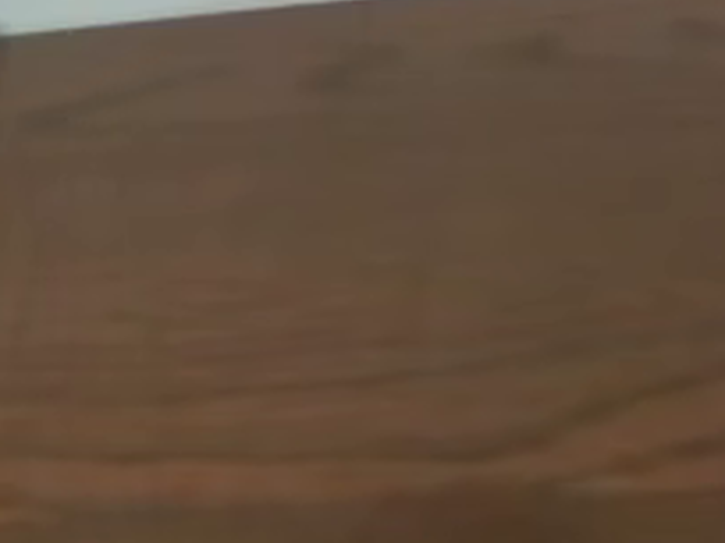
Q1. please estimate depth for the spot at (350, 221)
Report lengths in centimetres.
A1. Roughly 42.5 cm

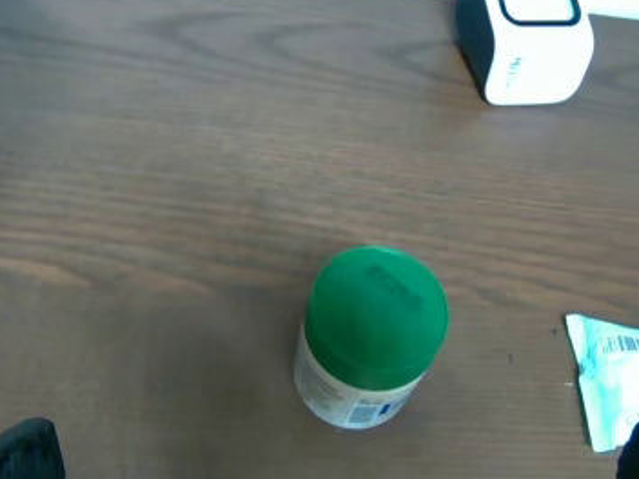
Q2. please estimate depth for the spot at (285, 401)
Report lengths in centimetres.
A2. Roughly 32.6 cm

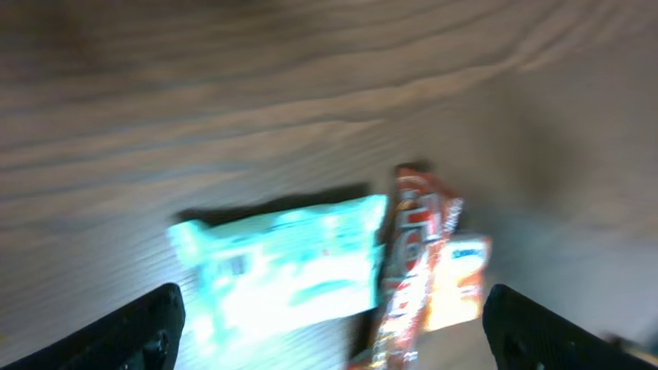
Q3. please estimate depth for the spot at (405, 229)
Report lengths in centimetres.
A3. Roughly 24.5 cm

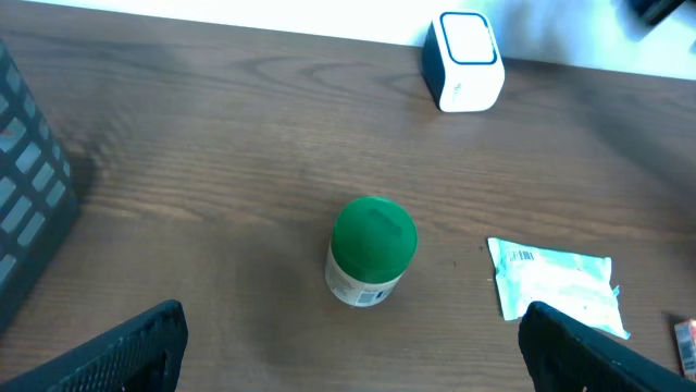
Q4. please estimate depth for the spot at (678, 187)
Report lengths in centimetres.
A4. Roughly 47.9 cm

